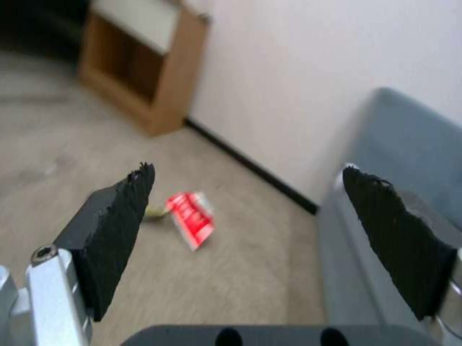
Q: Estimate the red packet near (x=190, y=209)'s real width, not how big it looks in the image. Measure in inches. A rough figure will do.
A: Approximately 4 in
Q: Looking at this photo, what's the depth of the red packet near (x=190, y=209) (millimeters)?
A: Approximately 680 mm
